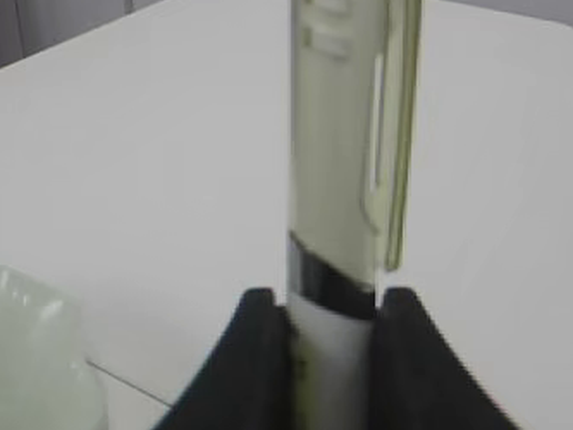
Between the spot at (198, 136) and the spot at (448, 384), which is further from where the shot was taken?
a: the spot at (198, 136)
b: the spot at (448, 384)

a: the spot at (198, 136)

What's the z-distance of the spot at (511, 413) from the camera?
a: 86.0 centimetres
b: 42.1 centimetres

b: 42.1 centimetres

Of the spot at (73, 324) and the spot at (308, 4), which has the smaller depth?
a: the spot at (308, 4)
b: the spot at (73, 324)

a: the spot at (308, 4)

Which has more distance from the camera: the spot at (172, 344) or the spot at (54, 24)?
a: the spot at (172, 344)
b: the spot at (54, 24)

b: the spot at (54, 24)

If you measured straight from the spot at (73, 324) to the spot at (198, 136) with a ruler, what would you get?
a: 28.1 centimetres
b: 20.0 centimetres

a: 28.1 centimetres

